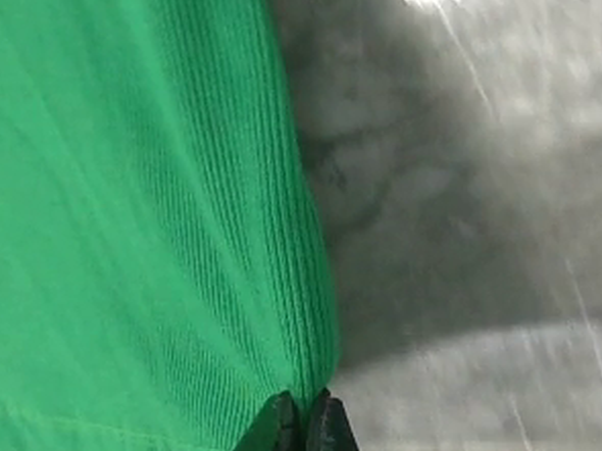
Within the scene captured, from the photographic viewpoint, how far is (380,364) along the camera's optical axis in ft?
0.640

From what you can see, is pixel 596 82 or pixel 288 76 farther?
pixel 288 76

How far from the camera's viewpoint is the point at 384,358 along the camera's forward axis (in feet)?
0.635

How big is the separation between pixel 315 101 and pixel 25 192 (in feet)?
0.358

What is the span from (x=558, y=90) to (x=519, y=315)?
4.7 cm

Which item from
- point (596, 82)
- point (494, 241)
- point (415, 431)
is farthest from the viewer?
point (415, 431)

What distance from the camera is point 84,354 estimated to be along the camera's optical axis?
0.253 m

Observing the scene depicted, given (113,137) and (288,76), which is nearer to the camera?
(288,76)

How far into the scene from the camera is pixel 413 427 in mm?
194

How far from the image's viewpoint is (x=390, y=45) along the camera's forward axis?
16.9 cm

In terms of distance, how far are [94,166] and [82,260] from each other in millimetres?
32

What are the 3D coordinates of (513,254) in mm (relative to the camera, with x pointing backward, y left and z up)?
(-165, -44, -6)

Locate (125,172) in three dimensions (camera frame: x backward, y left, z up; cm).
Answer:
(-21.7, 4.6, 1.4)

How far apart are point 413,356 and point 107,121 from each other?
0.330 feet

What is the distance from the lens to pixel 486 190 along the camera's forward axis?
165 millimetres

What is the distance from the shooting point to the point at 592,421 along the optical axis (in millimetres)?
165

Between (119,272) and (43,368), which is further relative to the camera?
(43,368)

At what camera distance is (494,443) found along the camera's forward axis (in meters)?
0.181

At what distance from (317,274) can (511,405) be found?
58mm

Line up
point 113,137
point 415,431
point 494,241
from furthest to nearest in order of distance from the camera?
point 113,137
point 415,431
point 494,241

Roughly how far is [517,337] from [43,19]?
147mm

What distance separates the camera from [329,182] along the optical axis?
0.618 feet

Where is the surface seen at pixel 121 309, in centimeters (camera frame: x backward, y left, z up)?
(-23.6, 5.2, -2.5)
